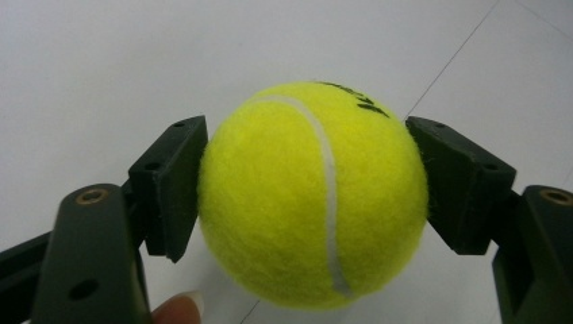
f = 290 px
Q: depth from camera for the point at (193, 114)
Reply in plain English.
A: The range from the camera to the point at (193, 114) is 151 millimeters.
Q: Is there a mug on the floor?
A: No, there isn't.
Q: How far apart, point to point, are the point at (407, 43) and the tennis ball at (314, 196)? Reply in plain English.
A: A string stretched from the point at (407, 43) to the tennis ball at (314, 196) would measure 152 millimeters.
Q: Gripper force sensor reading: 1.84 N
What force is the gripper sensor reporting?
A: The gripper sensor is reporting 1.84 N.
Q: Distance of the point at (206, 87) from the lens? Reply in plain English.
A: The depth at the point at (206, 87) is 157 millimeters.
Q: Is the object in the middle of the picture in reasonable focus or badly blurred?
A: In reasonable focus
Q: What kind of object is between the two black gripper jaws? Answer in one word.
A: Ball
